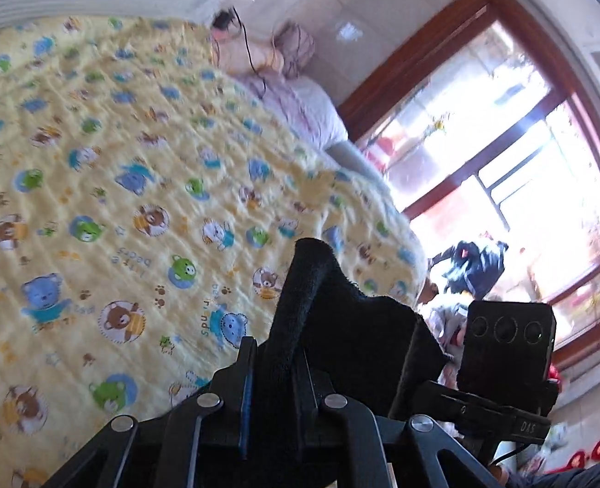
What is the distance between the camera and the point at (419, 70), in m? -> The depth is 1.40 metres.
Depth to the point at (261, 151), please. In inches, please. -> 14 inches or so.
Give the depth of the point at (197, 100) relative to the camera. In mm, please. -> 335 millimetres, roughly.
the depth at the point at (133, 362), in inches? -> It's about 5 inches away.
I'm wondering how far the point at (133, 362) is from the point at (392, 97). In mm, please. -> About 1874 millimetres apart.
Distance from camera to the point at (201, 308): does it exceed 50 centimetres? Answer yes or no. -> no
